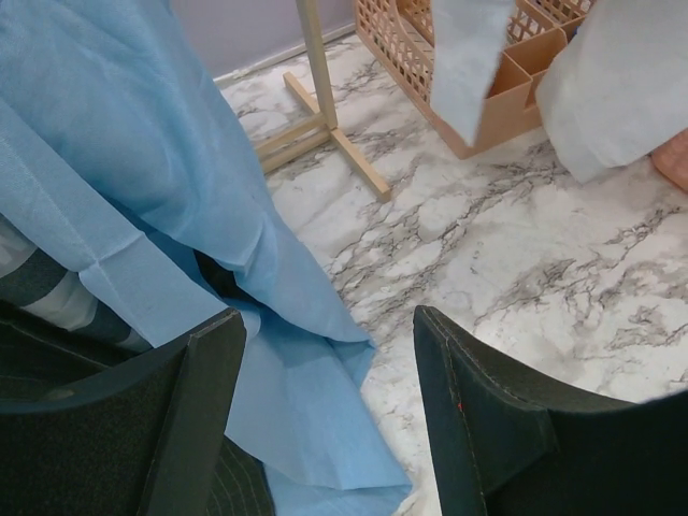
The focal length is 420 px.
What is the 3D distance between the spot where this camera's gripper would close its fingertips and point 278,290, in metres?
0.175

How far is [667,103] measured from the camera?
33.4 cm

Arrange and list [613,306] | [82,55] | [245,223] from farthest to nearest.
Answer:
[613,306] > [245,223] > [82,55]

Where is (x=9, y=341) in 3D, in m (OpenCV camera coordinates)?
(-0.187, 0.043, 0.230)

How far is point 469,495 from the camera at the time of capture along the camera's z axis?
85 millimetres

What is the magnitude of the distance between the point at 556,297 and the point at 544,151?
0.202 meters

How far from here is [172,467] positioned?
0.087m

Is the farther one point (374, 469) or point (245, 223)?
point (374, 469)

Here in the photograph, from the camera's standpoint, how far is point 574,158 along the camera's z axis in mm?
435

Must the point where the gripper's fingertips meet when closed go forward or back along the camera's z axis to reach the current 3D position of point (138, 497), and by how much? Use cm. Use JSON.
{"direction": "back", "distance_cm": 7.6}

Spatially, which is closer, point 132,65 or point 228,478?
point 132,65

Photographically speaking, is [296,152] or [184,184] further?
[296,152]

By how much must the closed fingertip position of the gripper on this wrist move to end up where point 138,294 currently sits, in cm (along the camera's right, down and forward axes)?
(-9.1, -0.4, 4.7)

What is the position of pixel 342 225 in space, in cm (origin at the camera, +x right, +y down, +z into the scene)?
(-0.7, -4.7, 51.4)

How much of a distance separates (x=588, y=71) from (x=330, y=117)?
0.959 ft

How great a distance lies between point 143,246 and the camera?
19.4cm

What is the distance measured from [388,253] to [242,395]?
0.244 meters

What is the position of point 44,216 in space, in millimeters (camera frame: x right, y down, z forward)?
(-115, -18, 157)

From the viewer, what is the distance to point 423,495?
0.370 metres

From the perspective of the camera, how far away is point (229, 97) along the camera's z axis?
0.651 meters

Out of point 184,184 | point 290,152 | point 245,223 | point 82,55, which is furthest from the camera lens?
point 290,152

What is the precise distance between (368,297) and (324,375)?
0.106 metres

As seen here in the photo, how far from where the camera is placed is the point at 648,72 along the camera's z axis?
0.334m

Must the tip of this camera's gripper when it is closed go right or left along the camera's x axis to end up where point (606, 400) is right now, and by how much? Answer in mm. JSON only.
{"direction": "right", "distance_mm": 49}

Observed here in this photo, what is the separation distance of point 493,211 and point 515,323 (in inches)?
5.49

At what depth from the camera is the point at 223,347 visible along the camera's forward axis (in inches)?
4.83

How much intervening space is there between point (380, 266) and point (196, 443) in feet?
1.280
